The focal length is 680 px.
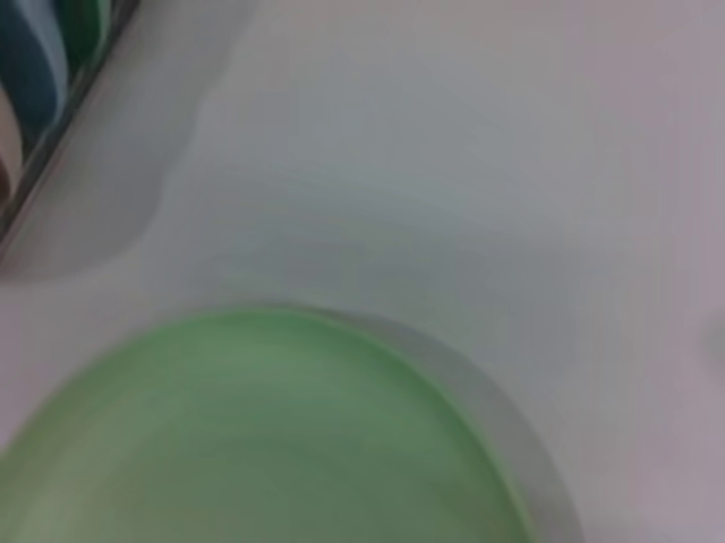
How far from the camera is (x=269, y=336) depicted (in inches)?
10.93

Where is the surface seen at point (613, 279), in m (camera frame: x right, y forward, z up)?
(0.096, 0.273, -0.003)

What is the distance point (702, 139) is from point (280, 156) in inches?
7.09

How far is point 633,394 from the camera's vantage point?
259 millimetres

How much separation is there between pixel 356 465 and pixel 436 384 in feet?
0.143

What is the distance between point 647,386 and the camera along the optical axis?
25.9 centimetres

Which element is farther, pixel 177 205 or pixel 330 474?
pixel 177 205

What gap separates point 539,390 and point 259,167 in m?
0.158

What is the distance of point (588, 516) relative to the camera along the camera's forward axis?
0.249 metres

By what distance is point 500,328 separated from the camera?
27.5 cm

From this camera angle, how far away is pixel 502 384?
0.268 metres

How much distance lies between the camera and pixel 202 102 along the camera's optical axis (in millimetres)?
333

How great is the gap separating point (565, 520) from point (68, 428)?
7.87 inches

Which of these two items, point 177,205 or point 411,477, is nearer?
point 411,477

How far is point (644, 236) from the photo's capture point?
10.86 inches

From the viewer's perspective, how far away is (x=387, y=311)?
28.5 centimetres

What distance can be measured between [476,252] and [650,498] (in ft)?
0.367

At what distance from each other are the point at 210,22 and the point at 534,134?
171 millimetres

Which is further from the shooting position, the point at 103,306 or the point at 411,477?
the point at 103,306

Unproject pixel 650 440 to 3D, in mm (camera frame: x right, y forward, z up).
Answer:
(102, 253, -61)

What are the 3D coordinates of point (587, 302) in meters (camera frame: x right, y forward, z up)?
(0.086, 0.272, -0.012)
